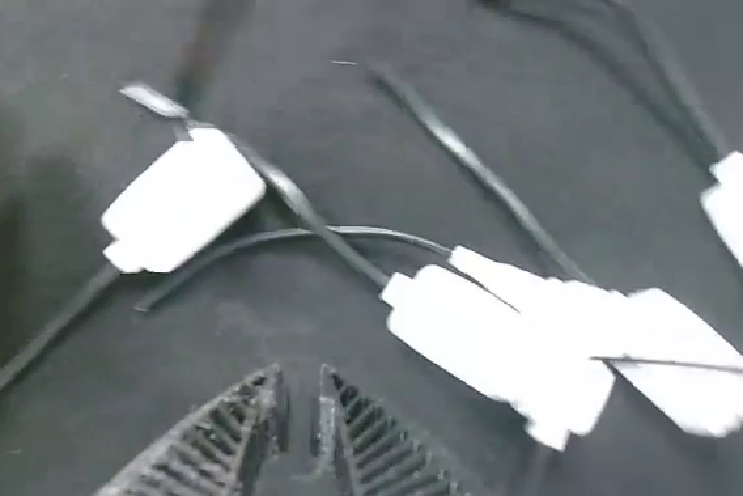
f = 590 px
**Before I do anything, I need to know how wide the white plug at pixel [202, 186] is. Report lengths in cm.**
Just about 3.5 centimetres.

